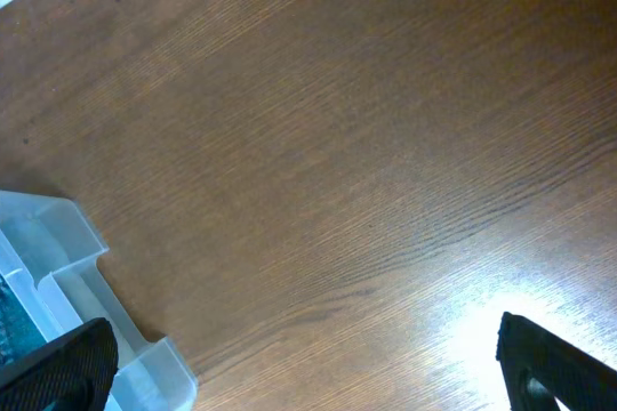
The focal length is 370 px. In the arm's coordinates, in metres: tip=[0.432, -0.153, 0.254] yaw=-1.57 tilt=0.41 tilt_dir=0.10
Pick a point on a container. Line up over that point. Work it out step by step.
Container: at (57, 223)
Going straight down, the gripper lands at: (305, 235)
Error right in the picture ≈ -0.230 m
Error up in the picture ≈ 0.010 m
Picture right, in the arm's axes = (cos(yaw), sin(yaw)) = (cos(-1.57), sin(-1.57)) = (0.001, -1.000)
Picture up, in the arm's axes = (-sin(yaw), cos(yaw)) = (1.000, 0.001)
Move = error right * picture right + error up * picture up = -0.230 * (0.001, -1.000) + 0.010 * (1.000, 0.001) = (0.010, 0.230) m
New position = tip + move = (0.432, -0.153) + (0.010, 0.230) = (0.442, 0.077) m
Distance to move = sqrt(0.010^2 + 0.230^2) = 0.230 m
Lined up to begin with (within 0.02 m)? 0.230 >= 0.02, so no
